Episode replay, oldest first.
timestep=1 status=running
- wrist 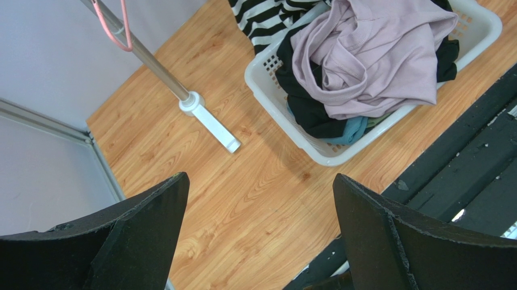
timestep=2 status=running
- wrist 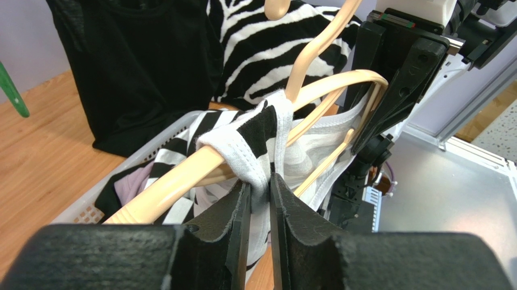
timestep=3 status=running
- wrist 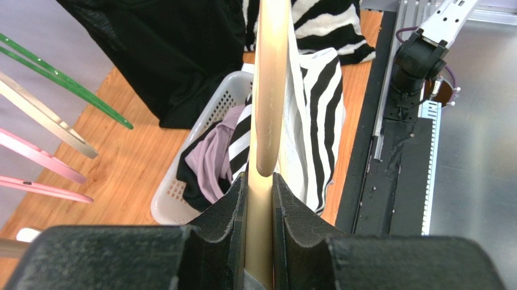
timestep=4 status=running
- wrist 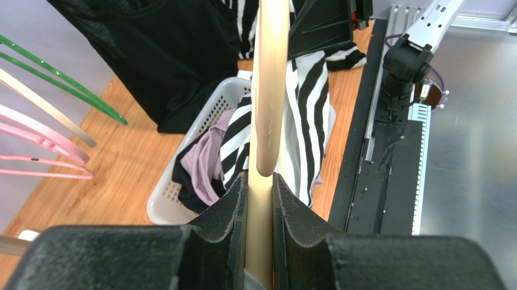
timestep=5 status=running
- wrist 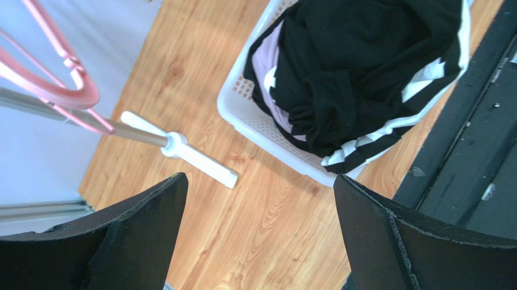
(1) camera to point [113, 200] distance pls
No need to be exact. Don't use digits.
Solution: Twenty-seven inches
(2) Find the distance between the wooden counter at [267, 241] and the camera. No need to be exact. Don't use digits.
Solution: Twenty inches
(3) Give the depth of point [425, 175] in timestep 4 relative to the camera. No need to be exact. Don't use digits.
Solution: Twenty-one inches
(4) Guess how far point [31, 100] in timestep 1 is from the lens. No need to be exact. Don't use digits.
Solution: Twenty-six inches
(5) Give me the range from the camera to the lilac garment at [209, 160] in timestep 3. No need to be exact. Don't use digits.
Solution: Eighteen inches
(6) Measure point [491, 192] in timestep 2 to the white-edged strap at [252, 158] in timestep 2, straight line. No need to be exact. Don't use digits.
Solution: Thirty-five inches
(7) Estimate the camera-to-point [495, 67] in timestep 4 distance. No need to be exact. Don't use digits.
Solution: Twenty-five inches
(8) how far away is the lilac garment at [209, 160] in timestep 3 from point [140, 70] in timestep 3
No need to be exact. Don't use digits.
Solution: Ten inches
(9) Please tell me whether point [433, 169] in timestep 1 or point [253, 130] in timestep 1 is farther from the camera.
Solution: Point [253, 130] in timestep 1
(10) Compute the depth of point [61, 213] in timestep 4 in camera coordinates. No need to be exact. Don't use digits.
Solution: Twenty-four inches
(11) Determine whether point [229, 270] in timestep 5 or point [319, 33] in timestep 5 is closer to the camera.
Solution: Point [319, 33] in timestep 5
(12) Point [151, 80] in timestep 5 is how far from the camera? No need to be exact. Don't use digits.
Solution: Twenty-seven inches
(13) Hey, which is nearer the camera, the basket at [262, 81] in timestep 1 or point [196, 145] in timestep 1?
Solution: The basket at [262, 81] in timestep 1
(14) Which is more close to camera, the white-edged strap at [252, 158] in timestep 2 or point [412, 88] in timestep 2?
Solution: The white-edged strap at [252, 158] in timestep 2
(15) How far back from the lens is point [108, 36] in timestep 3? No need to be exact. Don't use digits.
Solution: Eighteen inches
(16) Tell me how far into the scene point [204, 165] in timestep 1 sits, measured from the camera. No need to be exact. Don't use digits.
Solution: Twenty-three inches
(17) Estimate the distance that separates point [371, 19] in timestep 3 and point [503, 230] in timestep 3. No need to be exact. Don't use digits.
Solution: Twenty-three inches
